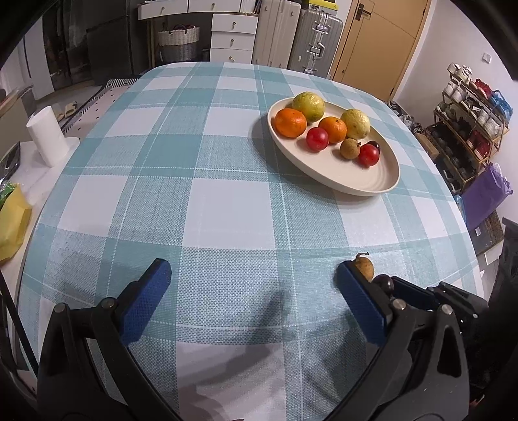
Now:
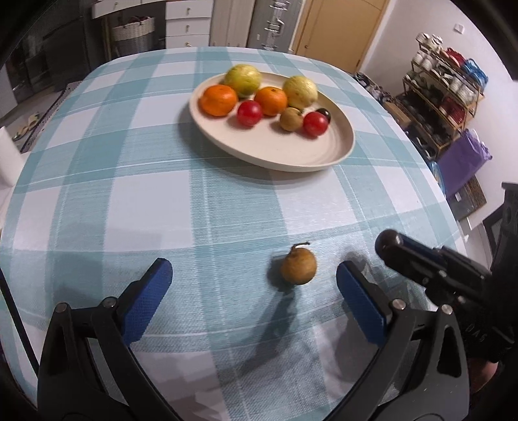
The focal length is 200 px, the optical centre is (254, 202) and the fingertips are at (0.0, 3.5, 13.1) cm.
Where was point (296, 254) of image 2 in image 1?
[360, 261]
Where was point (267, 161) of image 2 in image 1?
[336, 182]
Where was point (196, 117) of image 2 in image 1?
[275, 136]
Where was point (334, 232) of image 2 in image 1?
[382, 248]
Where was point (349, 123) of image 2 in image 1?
[395, 156]
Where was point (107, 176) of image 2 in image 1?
[184, 175]
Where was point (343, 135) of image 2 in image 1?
[388, 166]
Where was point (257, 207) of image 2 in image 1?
[325, 221]
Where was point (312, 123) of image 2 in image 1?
[367, 154]
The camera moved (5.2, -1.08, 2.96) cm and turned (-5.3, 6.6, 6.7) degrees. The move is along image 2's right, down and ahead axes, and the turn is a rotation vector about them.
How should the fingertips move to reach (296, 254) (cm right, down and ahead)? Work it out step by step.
In image 1: (360, 261)
Lens distortion: too large to triangulate
Depth: about 14.4 cm
Right of the camera: about 3.2 cm
Down from the camera: about 3.9 cm
From the fingertips = (right, down, depth) - fingertips = (3.2, 3.9, 14.4) - (0.0, 3.5, 13.1) = (3.2, 0.4, 1.3) cm
If I closed now, would that point be between the fingertips? maybe
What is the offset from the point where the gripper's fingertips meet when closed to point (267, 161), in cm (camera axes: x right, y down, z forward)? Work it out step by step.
In image 1: (336, 182)
Lens distortion: too large to triangulate
Depth: about 17.7 cm
Right of the camera = (x - centre x) * depth / focal length = (267 - 254) * 17.7 / 200 = 1.2 cm
Down from the camera = (y - centre y) * depth / focal length = (161 - 202) * 17.7 / 200 = -3.6 cm
From the fingertips = (right, down, depth) - fingertips = (1.2, -3.6, 17.7) - (0.0, 3.5, 13.1) = (1.2, -7.1, 4.6) cm
If I closed now, would that point be between the fingertips? no
